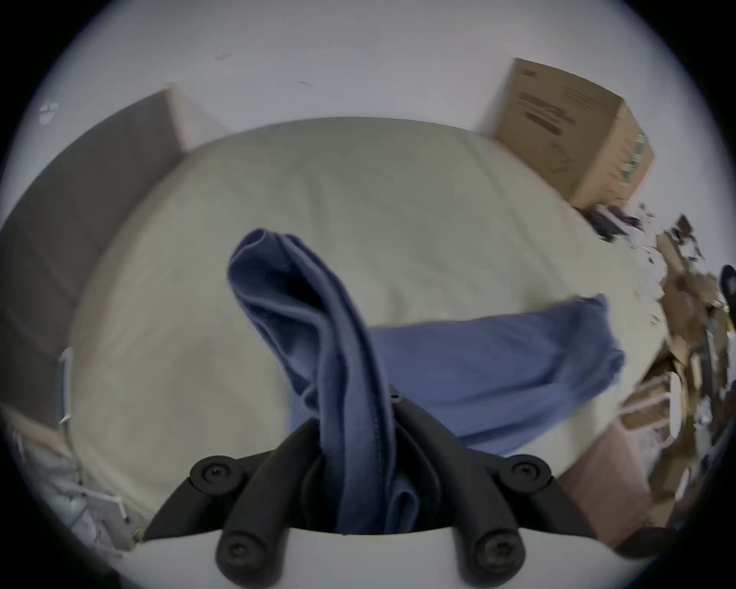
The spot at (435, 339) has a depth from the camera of 23cm.
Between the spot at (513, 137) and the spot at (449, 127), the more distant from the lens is the spot at (449, 127).
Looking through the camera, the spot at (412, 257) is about 30cm away.
